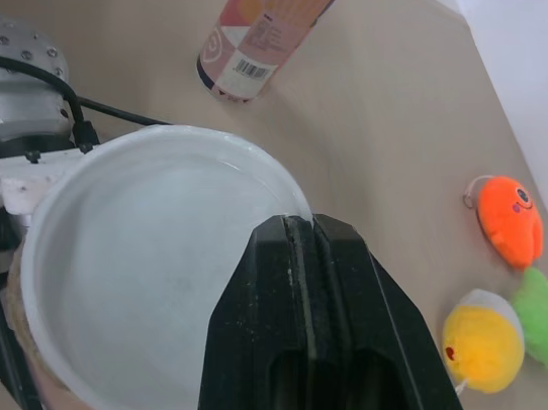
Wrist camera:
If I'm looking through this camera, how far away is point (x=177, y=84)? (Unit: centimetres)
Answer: 32.2 centimetres
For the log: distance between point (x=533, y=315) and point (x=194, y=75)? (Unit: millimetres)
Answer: 380 millimetres
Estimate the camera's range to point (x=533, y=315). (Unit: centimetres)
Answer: 37.6 centimetres
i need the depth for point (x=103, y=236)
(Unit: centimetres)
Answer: 9.8 centimetres
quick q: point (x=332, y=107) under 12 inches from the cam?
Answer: no
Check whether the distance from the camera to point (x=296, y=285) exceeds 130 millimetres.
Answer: no
